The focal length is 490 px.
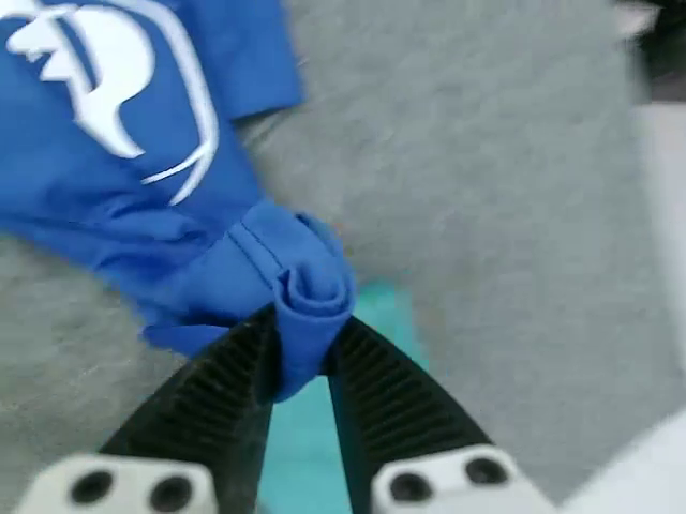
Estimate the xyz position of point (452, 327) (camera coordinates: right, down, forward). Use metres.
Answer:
(0.086, 0.057, 0.365)

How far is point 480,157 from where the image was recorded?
12.87 inches

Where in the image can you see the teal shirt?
[300,450]

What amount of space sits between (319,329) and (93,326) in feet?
0.649

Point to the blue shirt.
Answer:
(214, 278)

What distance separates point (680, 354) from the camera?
19.33 inches

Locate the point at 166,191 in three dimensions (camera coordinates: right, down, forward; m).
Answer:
(-0.087, -0.031, 0.249)

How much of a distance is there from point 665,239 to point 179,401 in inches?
18.12

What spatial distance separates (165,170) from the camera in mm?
247

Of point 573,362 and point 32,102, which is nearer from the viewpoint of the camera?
point 32,102

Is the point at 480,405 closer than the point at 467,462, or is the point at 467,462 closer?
the point at 467,462

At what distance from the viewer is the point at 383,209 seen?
0.311 meters

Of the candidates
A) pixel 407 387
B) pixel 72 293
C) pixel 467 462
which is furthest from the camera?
pixel 72 293

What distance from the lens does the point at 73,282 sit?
25.5 cm

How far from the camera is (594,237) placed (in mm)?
390

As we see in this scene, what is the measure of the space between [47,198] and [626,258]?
1.387 ft

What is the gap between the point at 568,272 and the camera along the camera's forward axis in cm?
39.2

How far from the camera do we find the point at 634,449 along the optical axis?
0.507 meters

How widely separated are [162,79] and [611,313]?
0.401 meters
